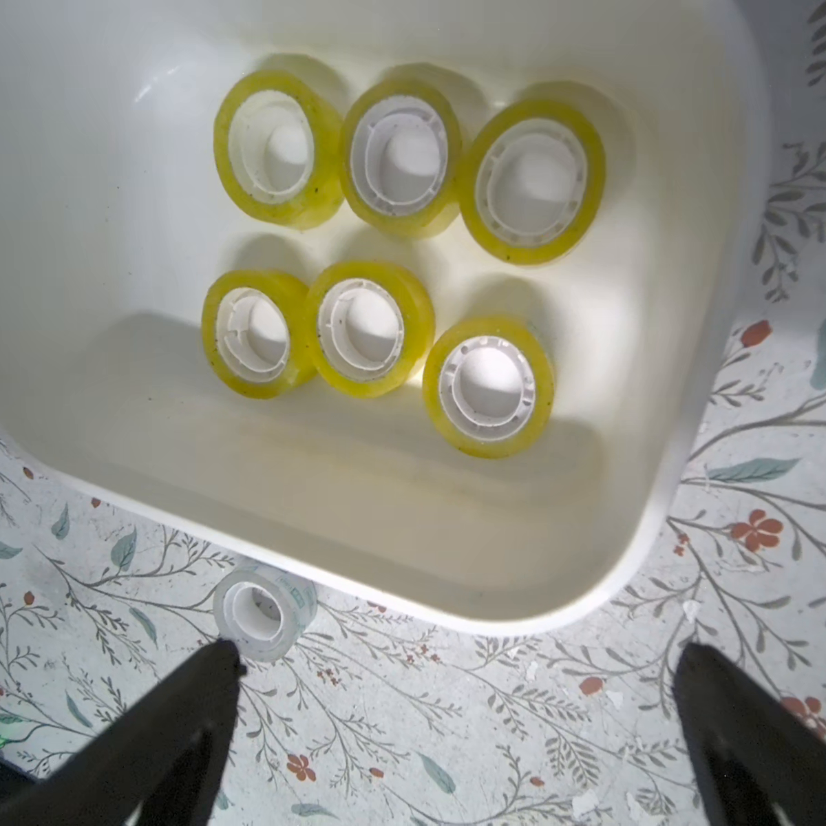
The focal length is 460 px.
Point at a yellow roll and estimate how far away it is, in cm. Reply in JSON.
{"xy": [489, 380], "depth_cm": 18.3}
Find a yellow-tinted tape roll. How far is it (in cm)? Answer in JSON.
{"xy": [269, 98], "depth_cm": 16.9}
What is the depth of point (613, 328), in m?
0.168
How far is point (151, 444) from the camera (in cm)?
19.2
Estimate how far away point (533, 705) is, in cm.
21.4
